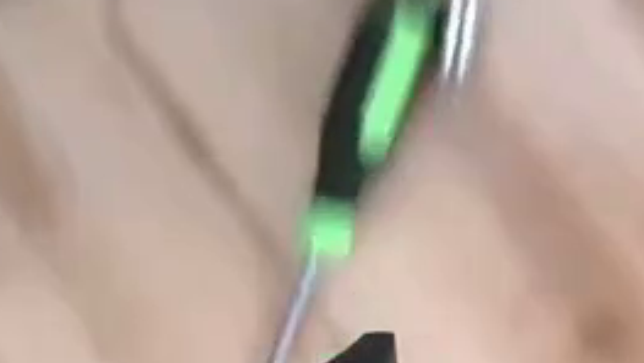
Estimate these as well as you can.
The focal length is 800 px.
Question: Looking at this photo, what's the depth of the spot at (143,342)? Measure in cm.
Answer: Its depth is about 36.9 centimetres.

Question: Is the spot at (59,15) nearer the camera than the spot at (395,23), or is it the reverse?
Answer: Pretty sure it's the spot at (395,23).

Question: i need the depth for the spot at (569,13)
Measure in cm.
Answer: The depth is 29.3 centimetres.

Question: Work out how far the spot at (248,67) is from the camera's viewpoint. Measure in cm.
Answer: Approximately 34.2 centimetres.

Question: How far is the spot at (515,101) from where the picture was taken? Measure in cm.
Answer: Estimated at 30.2 centimetres.

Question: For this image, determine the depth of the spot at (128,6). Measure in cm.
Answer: 36.0 centimetres, roughly.

